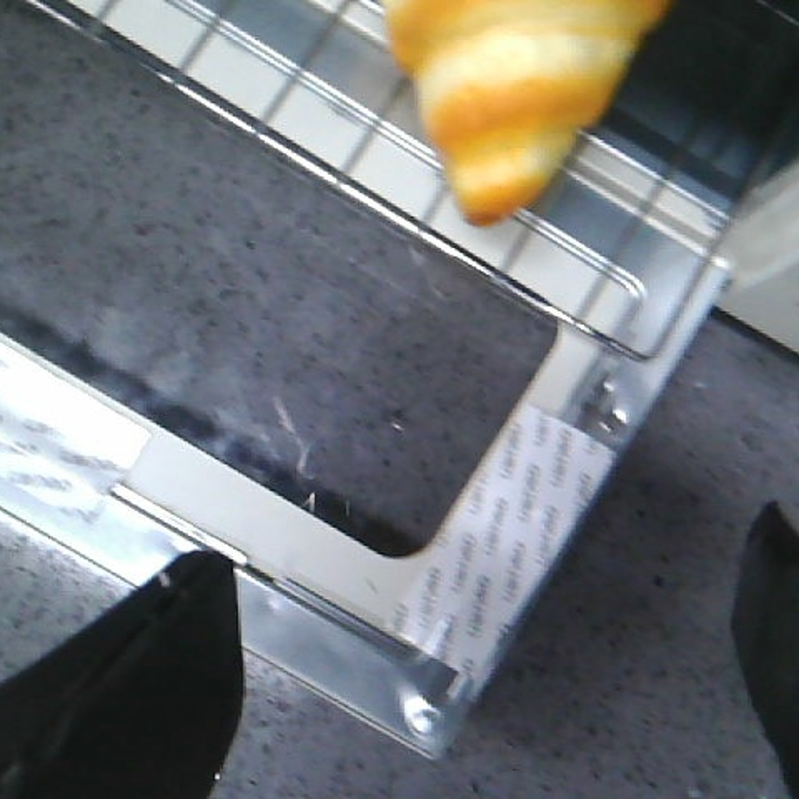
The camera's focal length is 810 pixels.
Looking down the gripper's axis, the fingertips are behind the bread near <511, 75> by 3 in.
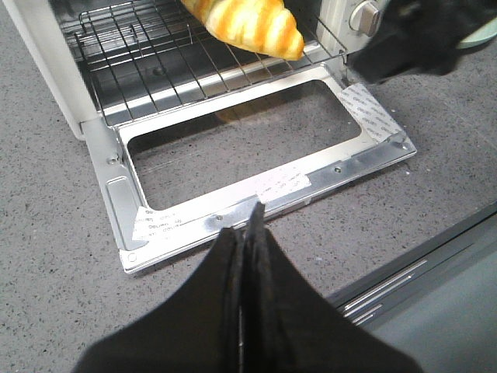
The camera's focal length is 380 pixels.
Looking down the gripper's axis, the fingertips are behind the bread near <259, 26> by 11 in.
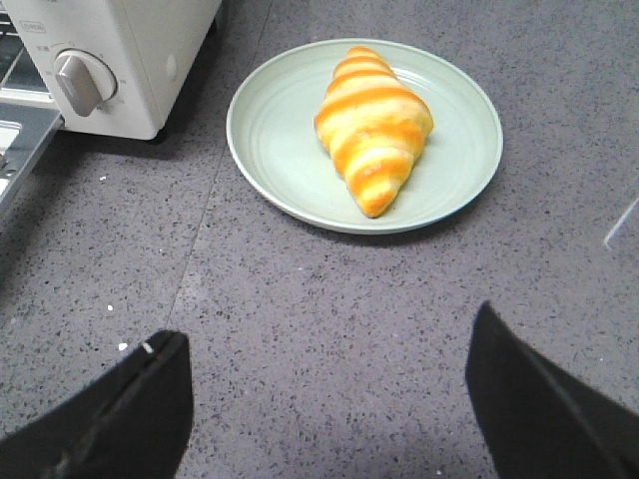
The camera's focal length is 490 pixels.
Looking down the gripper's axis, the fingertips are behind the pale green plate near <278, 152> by 10 in.
